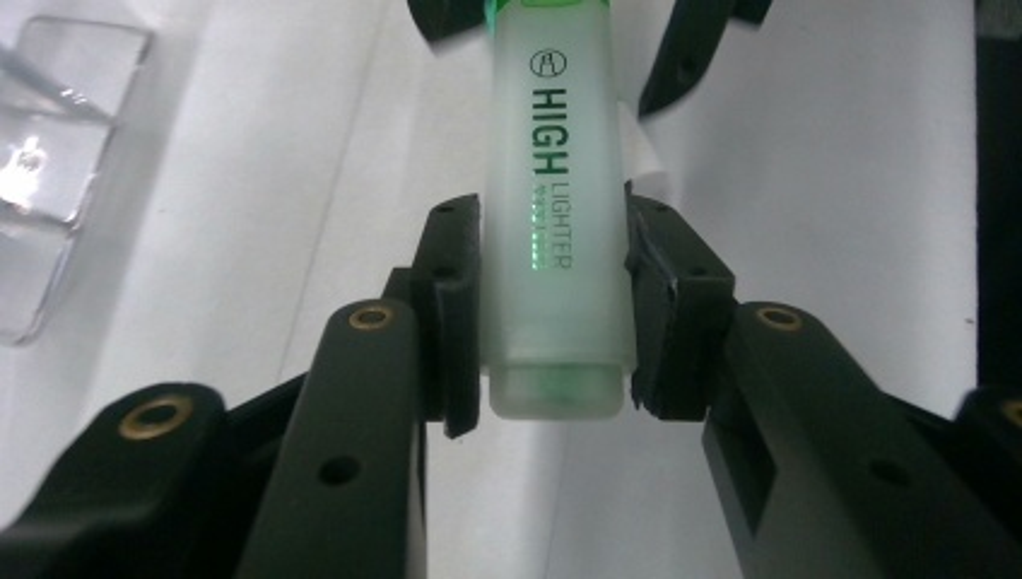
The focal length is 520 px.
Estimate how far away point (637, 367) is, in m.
0.08
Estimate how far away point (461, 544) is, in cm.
14.5
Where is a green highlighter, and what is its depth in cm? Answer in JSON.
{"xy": [558, 326], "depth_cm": 7.3}
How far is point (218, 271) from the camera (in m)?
0.17
